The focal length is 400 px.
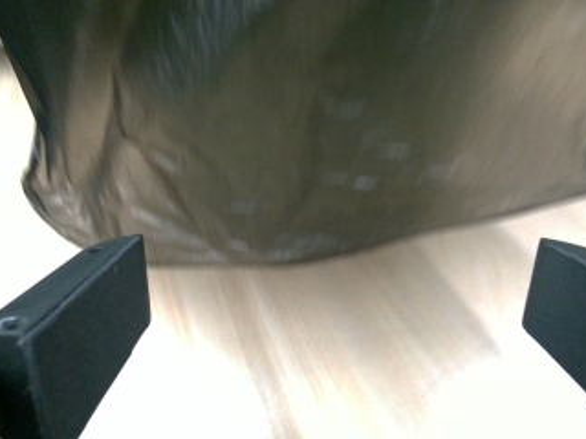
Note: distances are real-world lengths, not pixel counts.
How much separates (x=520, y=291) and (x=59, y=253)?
23.9 centimetres

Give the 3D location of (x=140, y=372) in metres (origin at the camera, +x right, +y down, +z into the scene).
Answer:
(-0.066, 0.066, 0.172)

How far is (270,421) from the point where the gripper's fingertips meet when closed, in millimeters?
88

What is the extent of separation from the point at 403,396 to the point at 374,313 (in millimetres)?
38

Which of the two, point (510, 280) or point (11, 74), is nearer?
point (510, 280)

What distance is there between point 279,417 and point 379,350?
0.05 m

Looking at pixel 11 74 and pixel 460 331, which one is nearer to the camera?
pixel 460 331

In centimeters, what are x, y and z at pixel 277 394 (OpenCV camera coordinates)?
(-0.6, 7.2, 16.4)

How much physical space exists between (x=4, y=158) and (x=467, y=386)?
12.31 inches

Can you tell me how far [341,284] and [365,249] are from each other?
0.02 m

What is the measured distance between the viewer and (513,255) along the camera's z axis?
204 mm

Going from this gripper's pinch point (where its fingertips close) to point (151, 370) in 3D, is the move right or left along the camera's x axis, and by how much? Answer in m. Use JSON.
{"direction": "left", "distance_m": 0.071}

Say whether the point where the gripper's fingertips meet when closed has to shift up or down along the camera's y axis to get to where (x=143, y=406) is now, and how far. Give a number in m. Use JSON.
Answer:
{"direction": "down", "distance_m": 0.071}

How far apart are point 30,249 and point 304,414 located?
6.82 inches

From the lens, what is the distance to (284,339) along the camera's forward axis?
0.590ft

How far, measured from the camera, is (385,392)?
6.38 inches

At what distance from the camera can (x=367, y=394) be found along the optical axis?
162mm

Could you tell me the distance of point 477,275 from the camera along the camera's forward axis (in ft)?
0.65

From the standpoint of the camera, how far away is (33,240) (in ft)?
0.73

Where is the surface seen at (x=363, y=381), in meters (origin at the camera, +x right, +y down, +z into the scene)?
(0.029, 0.068, 0.166)

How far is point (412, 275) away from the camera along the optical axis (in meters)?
0.20

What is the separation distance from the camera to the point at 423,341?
0.577 feet

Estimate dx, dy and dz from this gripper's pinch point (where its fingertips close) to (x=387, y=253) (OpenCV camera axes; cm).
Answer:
(4.0, 1.1, 9.7)

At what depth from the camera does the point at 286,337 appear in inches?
7.12

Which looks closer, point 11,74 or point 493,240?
point 493,240
